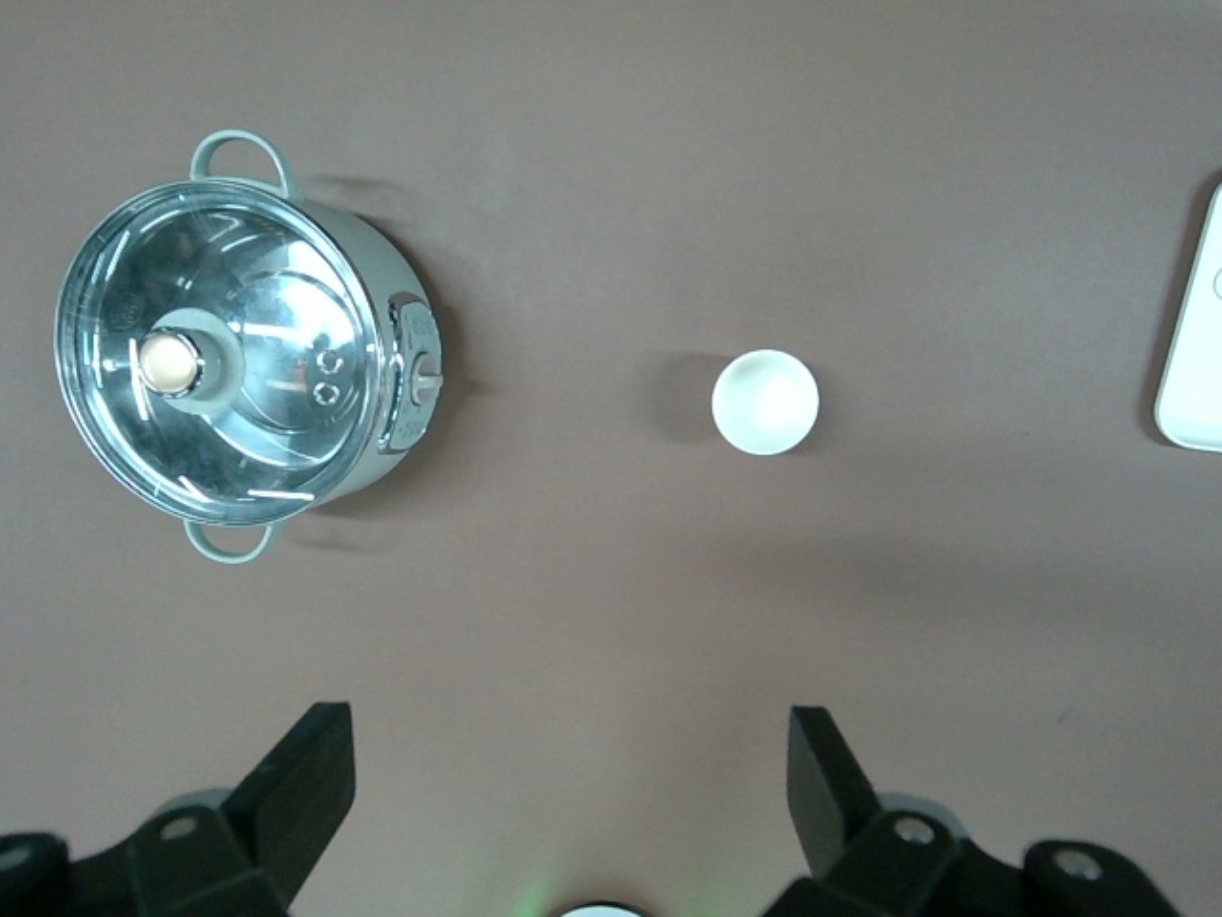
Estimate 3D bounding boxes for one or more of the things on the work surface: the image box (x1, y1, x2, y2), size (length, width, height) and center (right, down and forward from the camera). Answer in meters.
- white electric cooking pot: [55, 130, 441, 564]; [0.318, 0.248, 0.189]; [-0.296, -0.063, 0.566] m

